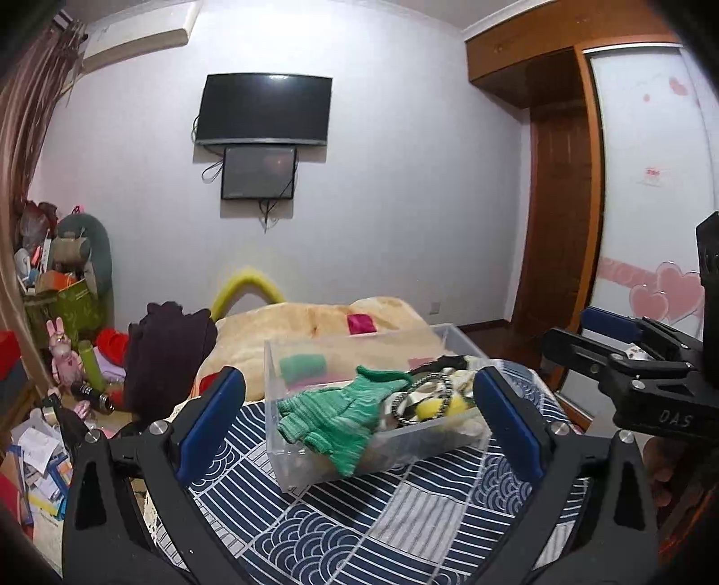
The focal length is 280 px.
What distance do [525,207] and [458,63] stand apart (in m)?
1.328

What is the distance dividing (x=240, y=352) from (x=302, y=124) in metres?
1.233

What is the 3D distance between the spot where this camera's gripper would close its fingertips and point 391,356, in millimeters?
246

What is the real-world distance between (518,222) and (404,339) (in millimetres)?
2249

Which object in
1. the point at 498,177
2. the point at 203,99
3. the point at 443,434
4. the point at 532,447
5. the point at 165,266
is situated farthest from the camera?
the point at 498,177

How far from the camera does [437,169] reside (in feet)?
5.508

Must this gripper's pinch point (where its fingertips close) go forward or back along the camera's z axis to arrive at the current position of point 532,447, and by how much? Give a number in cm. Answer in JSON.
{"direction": "back", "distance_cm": 6.9}

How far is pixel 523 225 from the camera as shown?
203.4cm

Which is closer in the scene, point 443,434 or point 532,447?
point 532,447

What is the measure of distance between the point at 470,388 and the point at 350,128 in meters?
1.566

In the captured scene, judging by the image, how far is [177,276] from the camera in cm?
133.2

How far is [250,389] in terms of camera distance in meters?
0.528

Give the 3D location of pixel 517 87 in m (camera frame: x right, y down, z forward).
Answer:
(1.185, -1.533, 1.401)

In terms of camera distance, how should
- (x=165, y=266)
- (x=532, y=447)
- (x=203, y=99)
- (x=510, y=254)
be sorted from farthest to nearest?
(x=510, y=254) → (x=165, y=266) → (x=203, y=99) → (x=532, y=447)

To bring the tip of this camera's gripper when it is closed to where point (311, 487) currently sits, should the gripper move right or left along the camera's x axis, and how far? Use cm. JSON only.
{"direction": "left", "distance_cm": 4.6}

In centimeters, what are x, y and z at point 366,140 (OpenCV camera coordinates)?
(3.7, -89.5, 147.4)

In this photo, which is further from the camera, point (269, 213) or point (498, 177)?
point (498, 177)

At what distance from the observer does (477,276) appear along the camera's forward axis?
2.066 metres

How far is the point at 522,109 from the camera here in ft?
5.751

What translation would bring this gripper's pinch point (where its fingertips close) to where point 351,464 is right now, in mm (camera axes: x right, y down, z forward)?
(-6, 87, 37)

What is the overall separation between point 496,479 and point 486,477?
0.041 feet

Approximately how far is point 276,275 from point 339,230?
0.455 m

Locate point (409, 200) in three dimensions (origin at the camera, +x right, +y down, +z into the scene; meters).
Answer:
(0.315, -0.579, 1.683)

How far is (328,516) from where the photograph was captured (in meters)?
0.186

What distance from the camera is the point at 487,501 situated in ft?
0.640

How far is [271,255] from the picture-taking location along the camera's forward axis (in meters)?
1.502

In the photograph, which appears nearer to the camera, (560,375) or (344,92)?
(560,375)
